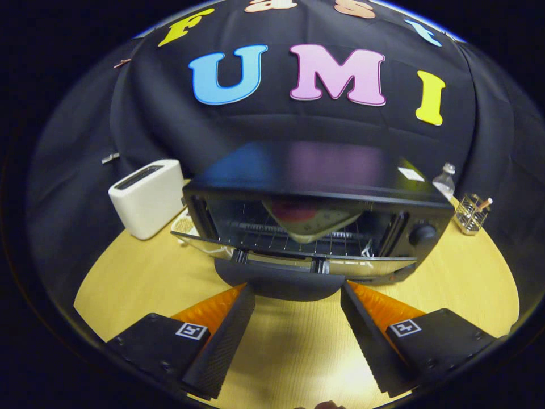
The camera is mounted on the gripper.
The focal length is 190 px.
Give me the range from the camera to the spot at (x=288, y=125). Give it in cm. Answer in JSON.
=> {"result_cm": 65.0}
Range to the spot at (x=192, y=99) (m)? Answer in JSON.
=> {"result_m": 0.599}
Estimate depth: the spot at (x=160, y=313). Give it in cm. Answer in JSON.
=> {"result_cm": 20.8}
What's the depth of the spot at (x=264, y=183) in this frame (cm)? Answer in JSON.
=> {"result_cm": 17.2}
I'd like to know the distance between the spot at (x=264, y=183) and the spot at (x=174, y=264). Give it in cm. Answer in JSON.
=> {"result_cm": 27.2}
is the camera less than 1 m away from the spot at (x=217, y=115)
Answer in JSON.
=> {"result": true}
